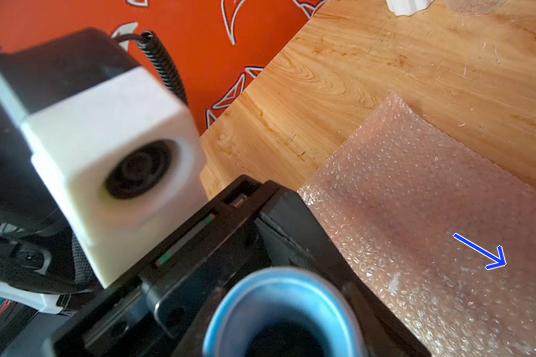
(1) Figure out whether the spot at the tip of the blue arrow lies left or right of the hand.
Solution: Right
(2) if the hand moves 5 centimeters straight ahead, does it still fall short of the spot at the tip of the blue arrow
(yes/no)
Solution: Yes
